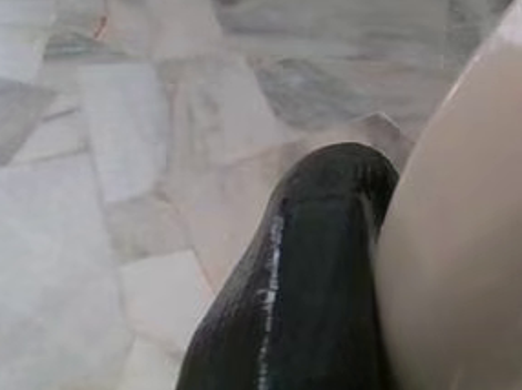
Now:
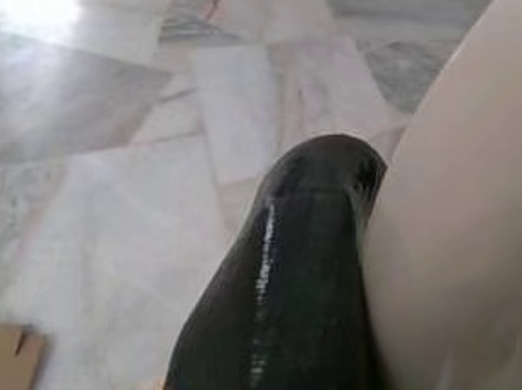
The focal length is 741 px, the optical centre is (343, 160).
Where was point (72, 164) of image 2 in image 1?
out of view
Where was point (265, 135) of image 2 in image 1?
[154, 153]
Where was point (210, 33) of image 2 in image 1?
[98, 51]
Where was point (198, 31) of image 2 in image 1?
[84, 49]
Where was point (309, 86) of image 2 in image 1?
[198, 103]
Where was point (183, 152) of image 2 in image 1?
[67, 171]
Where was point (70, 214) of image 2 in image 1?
out of view
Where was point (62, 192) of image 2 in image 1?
out of view
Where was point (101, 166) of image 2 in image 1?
out of view
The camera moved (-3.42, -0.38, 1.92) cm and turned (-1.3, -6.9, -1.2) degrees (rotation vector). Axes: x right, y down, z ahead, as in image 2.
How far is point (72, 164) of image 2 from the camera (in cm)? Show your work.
Same point in image 1: out of view, so can't triangulate
Depth: about 110.7 cm
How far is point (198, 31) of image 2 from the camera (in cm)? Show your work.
Same point in image 1: (84, 49)
Lens distortion: small
With the camera's turn undone = (84, 49) rotated by (1.3, 6.9, 1.2) degrees = (182, 31)
Disparity in x = 182 - 198 = -16 px
Pixels from centre = 182 - 343 = -161 px
Depth = (focal length * move right - pixels from centre * move ahead) / disparity = (741 * (-3.42) - (-161) * 1.92) / (-16) = (-2534.22 - (-309.12)) / (-16) = -2225.1 / (-16) = 139.1 cm
